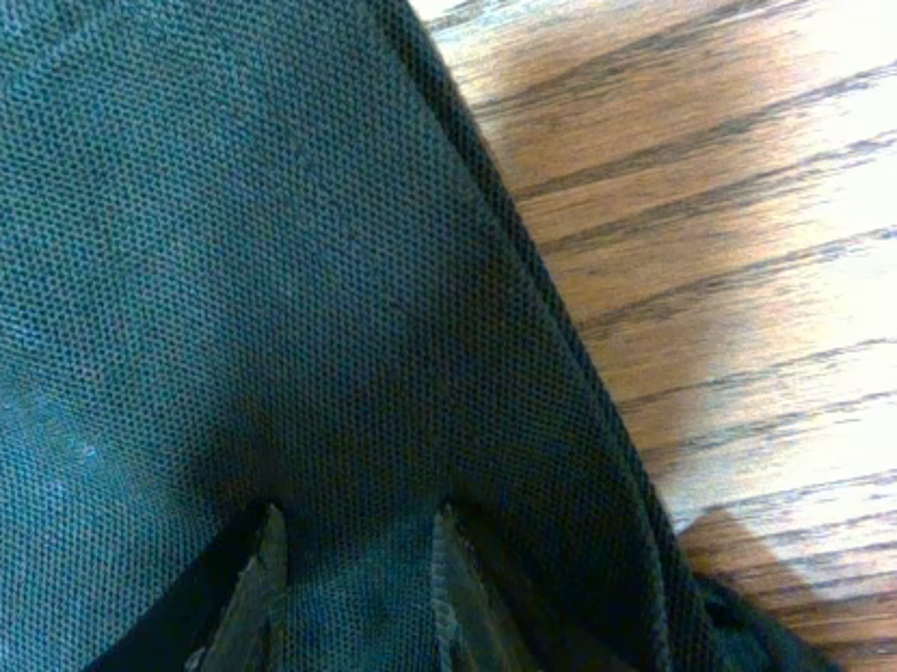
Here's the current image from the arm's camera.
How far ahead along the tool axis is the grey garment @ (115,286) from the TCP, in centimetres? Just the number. 0.9
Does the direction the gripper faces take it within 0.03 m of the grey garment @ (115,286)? No
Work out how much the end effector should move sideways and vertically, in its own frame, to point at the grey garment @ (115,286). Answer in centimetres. left 3.1, up 3.3
